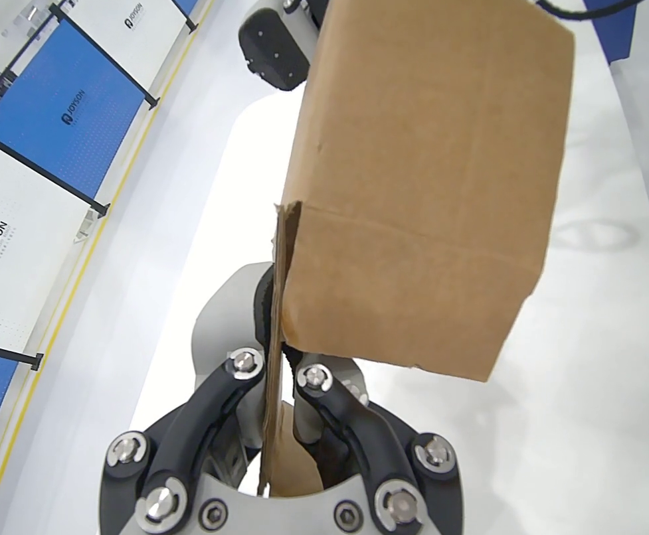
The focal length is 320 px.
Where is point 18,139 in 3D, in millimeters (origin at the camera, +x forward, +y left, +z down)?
(2018, 2235, -967)

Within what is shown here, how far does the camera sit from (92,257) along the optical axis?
7.430 feet

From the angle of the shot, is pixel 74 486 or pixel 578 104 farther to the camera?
pixel 74 486

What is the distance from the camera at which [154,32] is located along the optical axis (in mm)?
3102

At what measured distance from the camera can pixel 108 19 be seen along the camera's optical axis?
8.880ft

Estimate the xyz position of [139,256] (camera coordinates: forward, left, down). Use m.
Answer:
(1.917, 1.187, -0.078)

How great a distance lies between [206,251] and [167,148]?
240.9 centimetres

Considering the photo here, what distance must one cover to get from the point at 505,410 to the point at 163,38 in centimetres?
428.4

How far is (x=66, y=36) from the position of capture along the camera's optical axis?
2380mm

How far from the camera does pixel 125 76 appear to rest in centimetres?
282.2

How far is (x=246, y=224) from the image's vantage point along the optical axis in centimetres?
52.0

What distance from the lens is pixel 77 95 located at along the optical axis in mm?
2421

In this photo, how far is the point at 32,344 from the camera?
190.7cm

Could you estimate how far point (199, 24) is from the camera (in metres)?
3.623

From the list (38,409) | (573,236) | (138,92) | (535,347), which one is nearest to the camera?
(535,347)

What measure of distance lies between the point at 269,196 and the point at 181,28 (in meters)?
4.096

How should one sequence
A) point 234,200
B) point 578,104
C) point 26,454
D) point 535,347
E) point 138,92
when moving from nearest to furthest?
point 535,347 < point 578,104 < point 234,200 < point 26,454 < point 138,92

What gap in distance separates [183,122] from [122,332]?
1.824 meters

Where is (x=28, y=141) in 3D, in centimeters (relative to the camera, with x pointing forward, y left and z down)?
(207.6, 219.8, -97.3)

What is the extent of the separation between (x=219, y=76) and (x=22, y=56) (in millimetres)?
1532

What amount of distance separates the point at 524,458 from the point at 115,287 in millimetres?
2236

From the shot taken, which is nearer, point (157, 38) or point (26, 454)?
point (26, 454)

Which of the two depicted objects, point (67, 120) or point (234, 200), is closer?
point (234, 200)
